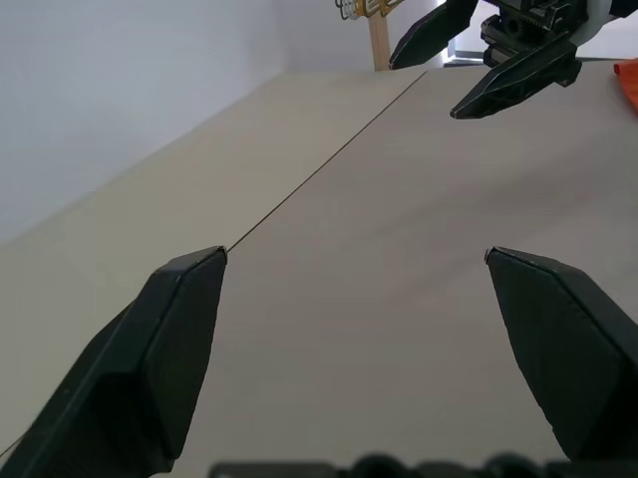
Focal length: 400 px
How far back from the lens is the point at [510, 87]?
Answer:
21.0 centimetres.
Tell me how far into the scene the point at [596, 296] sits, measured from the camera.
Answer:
7.0 centimetres.
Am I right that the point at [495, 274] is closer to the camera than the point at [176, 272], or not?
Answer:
Nope.
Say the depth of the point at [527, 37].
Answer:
23.9 centimetres.
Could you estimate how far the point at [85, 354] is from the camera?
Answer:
6.2 centimetres.
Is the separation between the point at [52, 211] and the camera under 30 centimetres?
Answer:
Nope.
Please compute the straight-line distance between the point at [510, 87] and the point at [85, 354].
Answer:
23.0 centimetres.
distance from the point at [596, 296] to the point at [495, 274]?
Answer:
3.0 centimetres.
